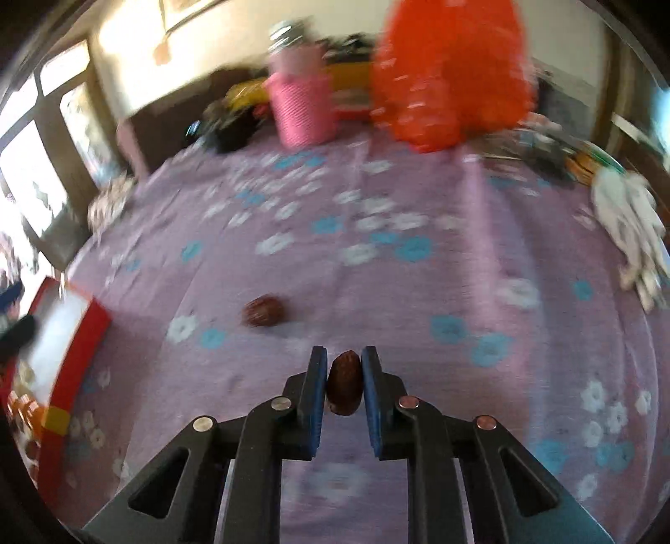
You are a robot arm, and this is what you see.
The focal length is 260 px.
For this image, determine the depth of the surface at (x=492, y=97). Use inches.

9in

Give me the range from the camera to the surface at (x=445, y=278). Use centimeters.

16cm

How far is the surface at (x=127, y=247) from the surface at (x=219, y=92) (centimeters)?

154cm

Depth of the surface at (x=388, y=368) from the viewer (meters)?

0.13m

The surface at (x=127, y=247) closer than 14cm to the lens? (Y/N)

N

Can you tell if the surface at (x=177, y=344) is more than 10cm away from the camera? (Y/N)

Y

